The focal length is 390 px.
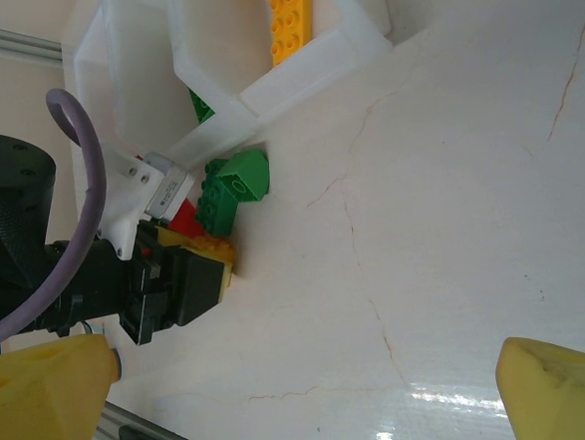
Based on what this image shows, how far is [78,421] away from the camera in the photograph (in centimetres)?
8.3

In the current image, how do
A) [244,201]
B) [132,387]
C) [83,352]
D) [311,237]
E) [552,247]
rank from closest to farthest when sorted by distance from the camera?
[83,352]
[552,247]
[311,237]
[244,201]
[132,387]

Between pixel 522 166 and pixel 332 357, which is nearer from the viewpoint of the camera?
pixel 522 166

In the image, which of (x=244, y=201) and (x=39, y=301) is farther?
(x=244, y=201)

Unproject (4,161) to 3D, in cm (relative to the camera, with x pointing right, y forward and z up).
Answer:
(-15.1, 20.5, 3.1)

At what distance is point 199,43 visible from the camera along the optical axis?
0.255m

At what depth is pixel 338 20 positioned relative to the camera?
0.657ft

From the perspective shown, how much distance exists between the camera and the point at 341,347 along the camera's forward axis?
0.270 m

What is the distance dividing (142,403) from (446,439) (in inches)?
18.80

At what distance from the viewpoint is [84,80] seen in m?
0.443

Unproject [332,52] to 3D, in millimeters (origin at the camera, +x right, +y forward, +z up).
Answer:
(22, 215, 93)

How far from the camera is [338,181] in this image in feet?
0.866

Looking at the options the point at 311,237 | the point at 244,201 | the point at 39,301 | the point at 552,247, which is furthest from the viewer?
the point at 244,201

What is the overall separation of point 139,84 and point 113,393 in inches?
21.21

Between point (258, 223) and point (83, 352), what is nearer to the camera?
point (83, 352)

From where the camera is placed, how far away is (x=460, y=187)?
0.202 metres

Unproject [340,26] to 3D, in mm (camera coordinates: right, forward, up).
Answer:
(25, 201, 101)

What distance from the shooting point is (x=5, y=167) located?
0.663ft

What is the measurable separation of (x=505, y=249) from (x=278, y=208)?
17.0 centimetres

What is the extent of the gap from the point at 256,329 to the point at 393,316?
0.472ft

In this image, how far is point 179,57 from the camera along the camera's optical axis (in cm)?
25.5

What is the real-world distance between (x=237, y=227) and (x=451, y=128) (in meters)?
0.208
